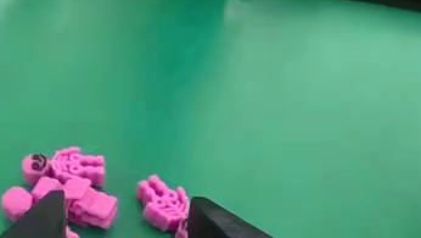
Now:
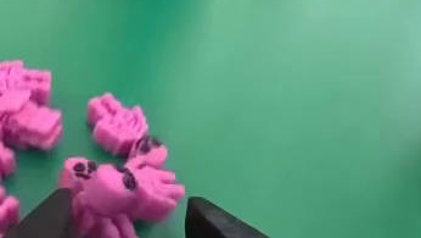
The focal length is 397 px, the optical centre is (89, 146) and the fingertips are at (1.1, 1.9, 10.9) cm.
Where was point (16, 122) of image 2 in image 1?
[79, 206]
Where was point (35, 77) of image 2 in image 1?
[91, 162]
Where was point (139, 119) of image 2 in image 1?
[183, 199]
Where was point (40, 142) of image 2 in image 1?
[100, 223]
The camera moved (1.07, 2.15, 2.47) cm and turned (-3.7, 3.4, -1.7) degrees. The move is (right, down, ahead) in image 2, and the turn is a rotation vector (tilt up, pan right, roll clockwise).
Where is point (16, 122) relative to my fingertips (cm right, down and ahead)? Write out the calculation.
Match in image 1: (79, 206)
Lens distortion: small
Corrected for the turn = (79, 206) rotated by (3.7, -3.4, 1.7) degrees = (54, 179)
Parallax in y = 179 - 122 = 57 px
Pixels from centre = 179 - 146 = 33 px
Depth = (focal length * move down - pixels from centre * move ahead) / parallax = (397 * 2.15 - 33 * 2.47) / 57 = (853.55 - 81.51) / 57 = 772.04 / 57 = 13.5 cm
Right of the camera = (x - centre x) * depth / focal length = (16 - 89) * 13.5 / 397 = -2.5 cm
Down from the camera = (y - centre y) * depth / focal length = (122 - 146) * 13.5 / 397 = -0.8 cm
Offset = (right, down, depth) - fingertips = (-2.5, -0.8, 13.5) - (1.1, 1.9, 10.9) = (-3.6, -2.7, 2.6) cm
Would the fingertips close on that exact spot? no
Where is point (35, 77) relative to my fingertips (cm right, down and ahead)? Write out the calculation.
Match in image 1: (91, 162)
Lens distortion: small
Corrected for the turn = (91, 162) rotated by (3.7, -3.4, 1.7) degrees = (67, 136)
Parallax in y = 136 - 77 = 59 px
Pixels from centre = 136 - 146 = -10 px
Depth = (focal length * move down - pixels from centre * move ahead) / parallax = (397 * 2.15 - (-10) * 2.47) / 59 = (853.55 - (-24.7)) / 59 = 878.25 / 59 = 14.9 cm
Right of the camera = (x - centre x) * depth / focal length = (35 - 89) * 14.9 / 397 = -2.0 cm
Down from the camera = (y - centre y) * depth / focal length = (77 - 146) * 14.9 / 397 = -2.6 cm
Offset = (right, down, depth) - fingertips = (-2.0, -2.6, 14.9) - (1.1, 1.9, 10.9) = (-3.1, -4.5, 4.0) cm
Would the fingertips close on that exact spot? no
